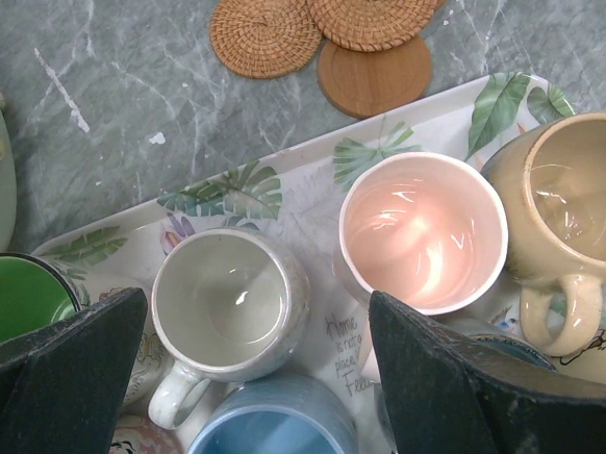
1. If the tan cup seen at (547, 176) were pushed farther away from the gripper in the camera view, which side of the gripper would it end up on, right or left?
Right.
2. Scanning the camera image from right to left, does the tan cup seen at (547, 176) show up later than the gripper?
No.
